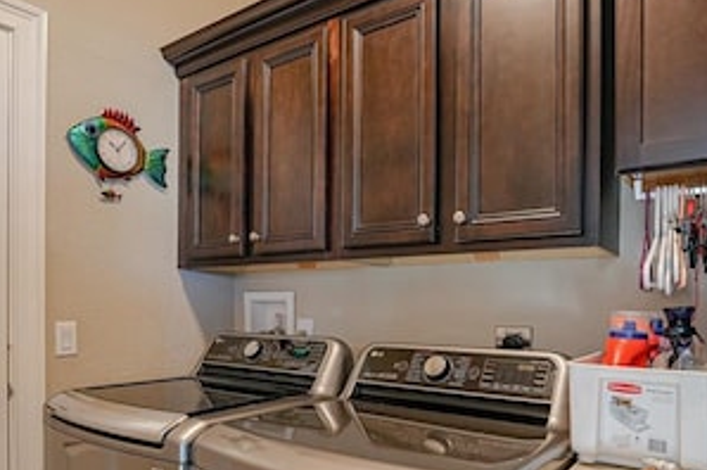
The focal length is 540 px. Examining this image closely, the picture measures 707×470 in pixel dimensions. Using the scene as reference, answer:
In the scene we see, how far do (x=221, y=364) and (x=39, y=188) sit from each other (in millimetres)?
875

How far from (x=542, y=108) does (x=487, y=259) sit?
55cm

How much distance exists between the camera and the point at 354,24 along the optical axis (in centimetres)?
183

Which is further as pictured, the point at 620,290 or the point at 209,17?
the point at 209,17

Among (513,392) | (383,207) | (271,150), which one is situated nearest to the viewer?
(513,392)

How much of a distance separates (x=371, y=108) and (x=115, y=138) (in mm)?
1017

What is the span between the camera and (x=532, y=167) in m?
1.42

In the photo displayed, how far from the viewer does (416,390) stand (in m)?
1.56

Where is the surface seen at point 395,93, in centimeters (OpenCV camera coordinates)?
(13, -40, 170)

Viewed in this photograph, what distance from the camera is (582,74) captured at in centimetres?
137

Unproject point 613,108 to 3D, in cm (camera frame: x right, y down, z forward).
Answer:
(64, -30, 138)

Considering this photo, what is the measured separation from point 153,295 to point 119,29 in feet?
3.34

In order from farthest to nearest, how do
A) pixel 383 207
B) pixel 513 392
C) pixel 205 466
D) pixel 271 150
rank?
pixel 271 150 → pixel 383 207 → pixel 513 392 → pixel 205 466

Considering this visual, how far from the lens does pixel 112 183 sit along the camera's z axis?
2.12 metres

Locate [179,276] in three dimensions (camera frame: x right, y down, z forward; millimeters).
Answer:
(-729, 200, 2303)

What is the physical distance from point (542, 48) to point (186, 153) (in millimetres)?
1468

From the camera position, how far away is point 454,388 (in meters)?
1.49

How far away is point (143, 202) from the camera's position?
87.1 inches

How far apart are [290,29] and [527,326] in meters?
1.29

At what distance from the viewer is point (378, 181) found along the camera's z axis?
171cm

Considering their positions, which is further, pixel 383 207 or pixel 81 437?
pixel 383 207

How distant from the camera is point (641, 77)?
4.16 ft

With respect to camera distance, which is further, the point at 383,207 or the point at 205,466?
the point at 383,207
